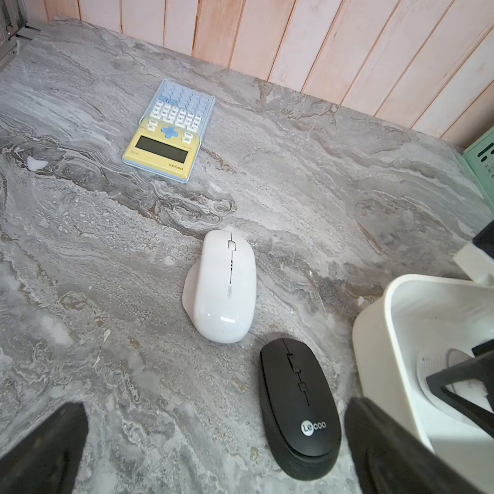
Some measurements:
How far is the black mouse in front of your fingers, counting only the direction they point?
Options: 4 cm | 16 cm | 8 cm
8 cm
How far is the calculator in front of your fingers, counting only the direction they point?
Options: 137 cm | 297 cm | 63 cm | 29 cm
29 cm
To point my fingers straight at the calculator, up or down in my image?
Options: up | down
up
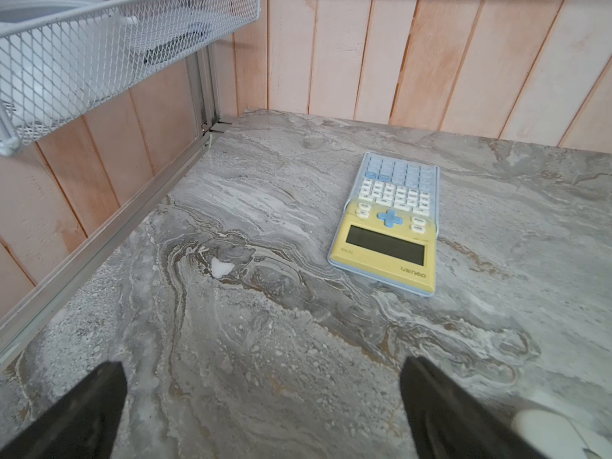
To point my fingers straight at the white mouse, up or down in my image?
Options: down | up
down
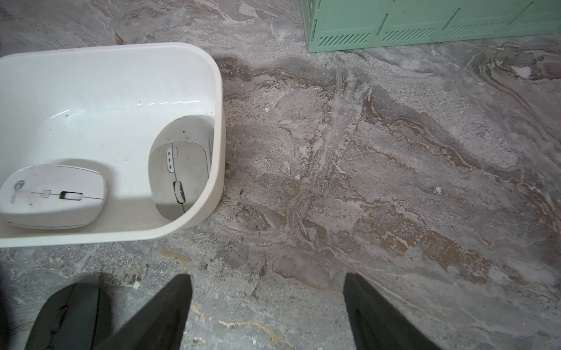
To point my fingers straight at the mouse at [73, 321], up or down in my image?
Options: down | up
down
